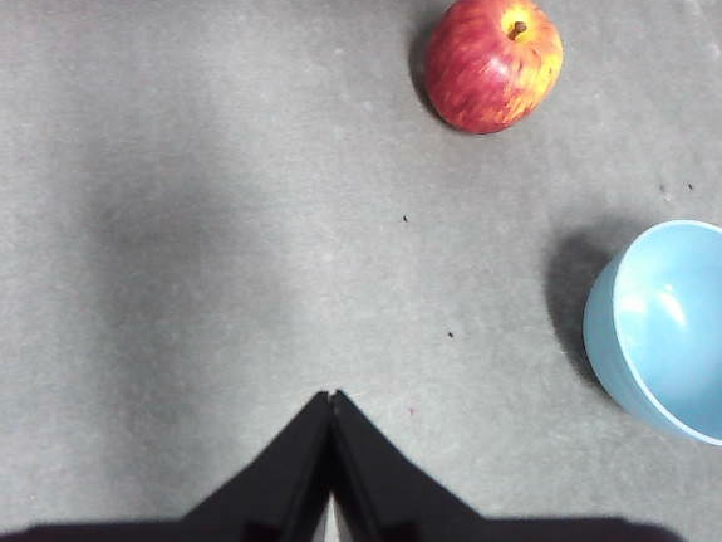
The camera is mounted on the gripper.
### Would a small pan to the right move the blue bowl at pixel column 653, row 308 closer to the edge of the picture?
no

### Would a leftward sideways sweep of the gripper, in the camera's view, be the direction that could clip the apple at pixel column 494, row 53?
no

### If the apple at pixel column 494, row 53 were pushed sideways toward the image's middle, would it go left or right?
left

